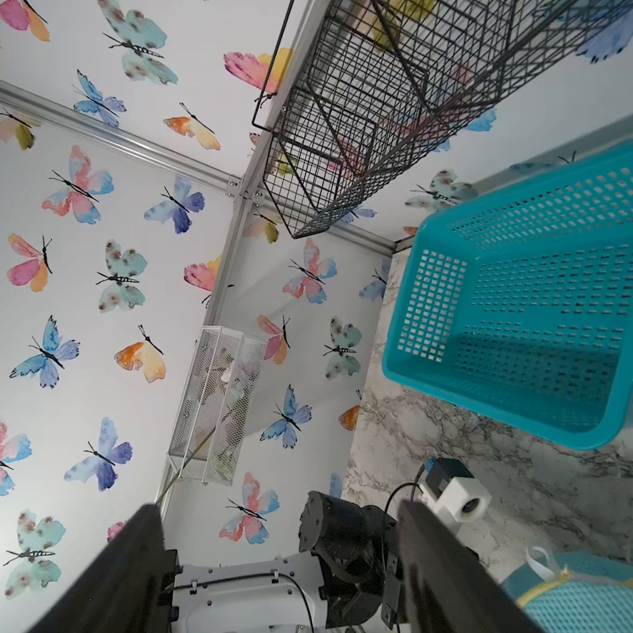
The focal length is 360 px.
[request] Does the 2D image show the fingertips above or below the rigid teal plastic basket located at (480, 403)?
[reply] below
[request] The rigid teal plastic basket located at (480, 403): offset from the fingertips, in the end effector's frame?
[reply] 23.0 cm right; 17.0 cm down; 26.3 cm forward
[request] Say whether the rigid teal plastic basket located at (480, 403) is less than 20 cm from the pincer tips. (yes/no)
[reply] no
